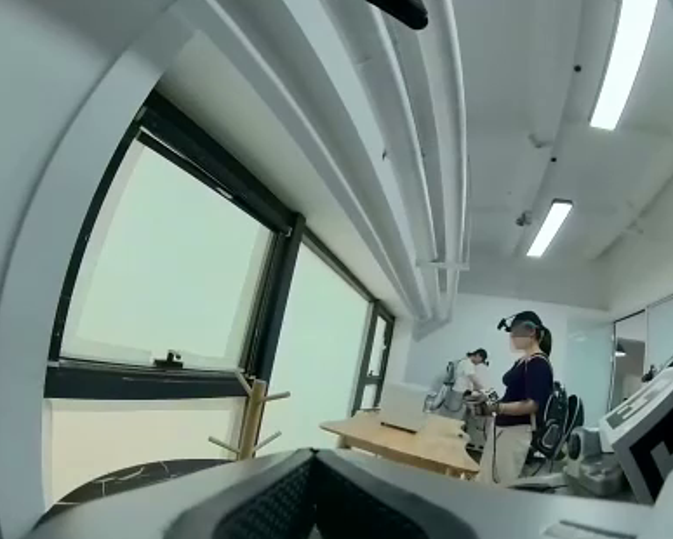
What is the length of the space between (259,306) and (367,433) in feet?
2.884

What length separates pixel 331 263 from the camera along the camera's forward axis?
1894 mm

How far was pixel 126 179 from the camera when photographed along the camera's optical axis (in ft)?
2.250

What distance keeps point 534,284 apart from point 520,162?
8.076 feet

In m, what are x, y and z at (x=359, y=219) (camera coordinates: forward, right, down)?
(1.473, 0.125, -0.276)

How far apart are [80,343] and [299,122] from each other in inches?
40.37

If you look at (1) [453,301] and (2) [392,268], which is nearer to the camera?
(2) [392,268]

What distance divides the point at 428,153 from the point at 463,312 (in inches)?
143.36

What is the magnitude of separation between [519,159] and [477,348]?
9.321 feet

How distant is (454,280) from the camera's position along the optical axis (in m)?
2.574

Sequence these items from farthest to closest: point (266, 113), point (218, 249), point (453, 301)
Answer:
1. point (453, 301)
2. point (218, 249)
3. point (266, 113)

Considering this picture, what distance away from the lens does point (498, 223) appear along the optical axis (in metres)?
3.622

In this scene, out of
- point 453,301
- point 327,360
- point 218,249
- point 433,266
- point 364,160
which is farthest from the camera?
point 453,301

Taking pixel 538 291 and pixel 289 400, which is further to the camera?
pixel 538 291

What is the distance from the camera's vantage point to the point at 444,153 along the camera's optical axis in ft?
3.641

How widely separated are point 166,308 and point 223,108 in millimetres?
713

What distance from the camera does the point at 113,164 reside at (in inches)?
23.02

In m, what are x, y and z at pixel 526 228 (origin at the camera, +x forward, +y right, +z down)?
(3.489, 2.759, -0.687)

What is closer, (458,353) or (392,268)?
(392,268)

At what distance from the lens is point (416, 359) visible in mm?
4095

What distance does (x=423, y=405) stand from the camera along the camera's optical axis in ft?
4.519

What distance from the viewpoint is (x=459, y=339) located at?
4.034 meters

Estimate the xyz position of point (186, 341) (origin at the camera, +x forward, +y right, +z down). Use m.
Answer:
(0.898, -0.584, 0.266)
